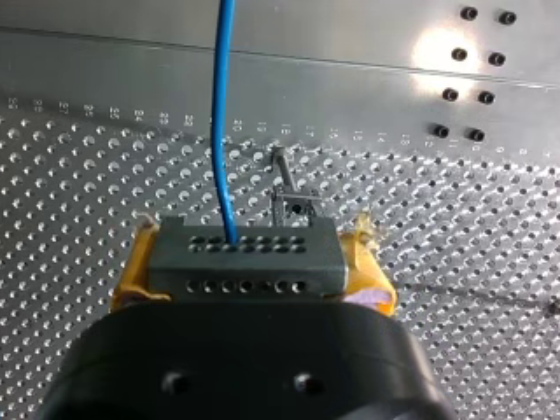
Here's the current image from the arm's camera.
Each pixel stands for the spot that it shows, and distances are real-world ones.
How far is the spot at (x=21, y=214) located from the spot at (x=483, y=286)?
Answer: 0.422 metres
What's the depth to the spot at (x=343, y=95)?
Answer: 0.427 metres
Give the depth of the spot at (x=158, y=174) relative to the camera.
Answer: 0.438 metres
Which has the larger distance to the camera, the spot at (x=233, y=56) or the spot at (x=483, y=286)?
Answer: the spot at (x=483, y=286)
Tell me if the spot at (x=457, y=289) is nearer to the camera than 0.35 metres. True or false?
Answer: false
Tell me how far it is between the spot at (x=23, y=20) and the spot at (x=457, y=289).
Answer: 0.434 metres
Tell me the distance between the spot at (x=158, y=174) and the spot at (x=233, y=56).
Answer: 0.115 metres
